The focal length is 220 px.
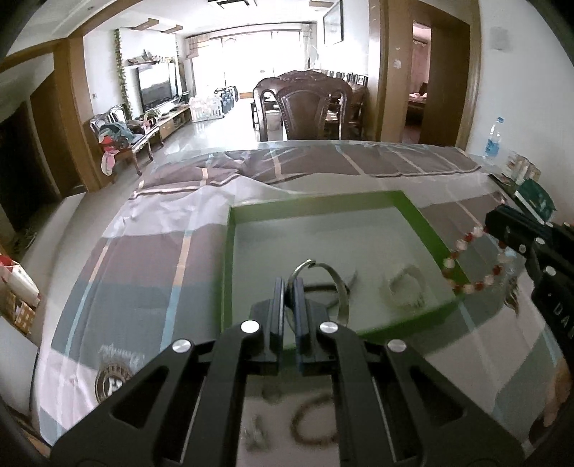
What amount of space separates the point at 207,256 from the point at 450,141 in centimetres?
332.1

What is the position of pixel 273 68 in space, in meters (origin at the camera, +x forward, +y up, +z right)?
(4.489, 4.009, -0.348)

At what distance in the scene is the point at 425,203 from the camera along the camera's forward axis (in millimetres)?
422

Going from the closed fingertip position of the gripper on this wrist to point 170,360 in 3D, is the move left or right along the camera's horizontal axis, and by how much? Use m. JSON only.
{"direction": "left", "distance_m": 0.039}

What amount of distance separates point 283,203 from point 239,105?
17.931 feet

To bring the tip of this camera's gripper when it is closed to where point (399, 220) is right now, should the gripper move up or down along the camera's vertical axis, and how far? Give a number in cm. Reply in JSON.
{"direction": "up", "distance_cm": 4.6}

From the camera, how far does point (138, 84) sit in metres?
2.63

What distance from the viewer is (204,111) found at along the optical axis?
13.113ft

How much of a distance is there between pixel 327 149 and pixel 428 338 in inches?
22.37

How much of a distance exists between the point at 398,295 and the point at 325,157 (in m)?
0.45

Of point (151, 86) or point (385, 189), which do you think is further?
point (151, 86)

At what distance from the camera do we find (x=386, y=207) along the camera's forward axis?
346mm

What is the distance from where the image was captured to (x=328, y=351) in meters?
0.07

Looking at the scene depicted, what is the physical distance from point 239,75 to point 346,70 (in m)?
3.12

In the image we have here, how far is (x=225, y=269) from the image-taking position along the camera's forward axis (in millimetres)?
233

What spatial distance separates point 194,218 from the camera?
0.41m

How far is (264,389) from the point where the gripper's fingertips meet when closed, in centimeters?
15.1

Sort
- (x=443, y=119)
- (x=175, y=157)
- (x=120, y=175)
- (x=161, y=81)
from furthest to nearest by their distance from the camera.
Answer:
(x=161, y=81) > (x=120, y=175) > (x=443, y=119) > (x=175, y=157)

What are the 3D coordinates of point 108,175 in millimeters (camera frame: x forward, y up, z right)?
(2169, 692, -2383)

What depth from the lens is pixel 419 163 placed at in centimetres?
58.2

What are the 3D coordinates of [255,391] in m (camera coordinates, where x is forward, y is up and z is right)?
(0.187, -0.175, -0.033)

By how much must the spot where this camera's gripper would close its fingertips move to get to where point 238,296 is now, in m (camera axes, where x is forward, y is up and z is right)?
(0.142, -0.054, -0.063)

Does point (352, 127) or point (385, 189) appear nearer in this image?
point (385, 189)

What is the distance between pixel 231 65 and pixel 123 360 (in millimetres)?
5991

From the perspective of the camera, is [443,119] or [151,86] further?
[151,86]

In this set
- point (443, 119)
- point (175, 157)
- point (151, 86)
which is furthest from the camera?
point (151, 86)

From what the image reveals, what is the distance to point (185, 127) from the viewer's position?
3.81 meters
